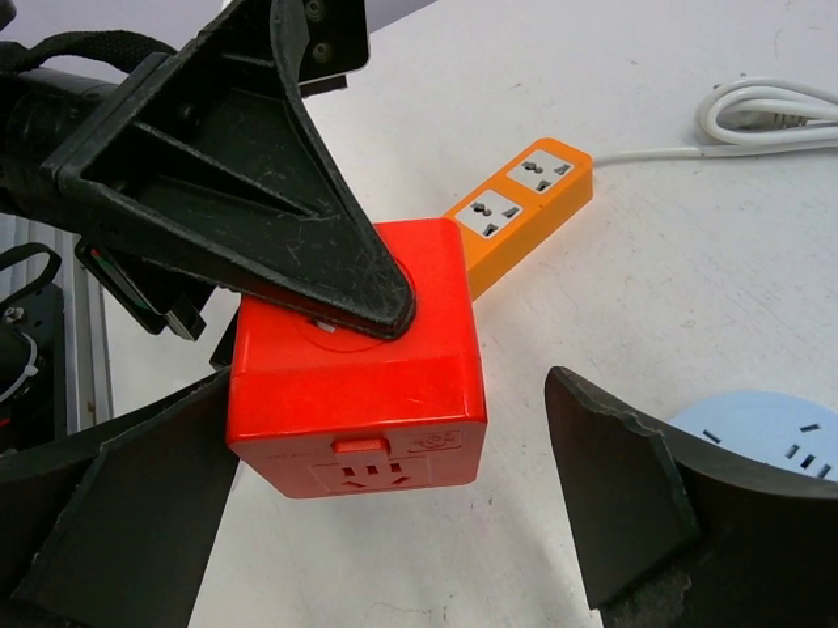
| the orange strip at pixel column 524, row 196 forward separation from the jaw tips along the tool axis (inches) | 7.7 |
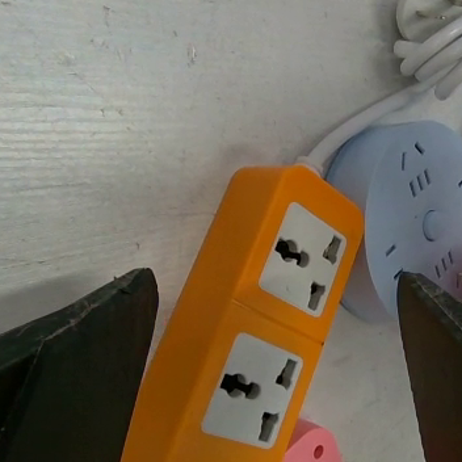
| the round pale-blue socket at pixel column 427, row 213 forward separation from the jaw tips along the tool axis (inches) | 3.0 |
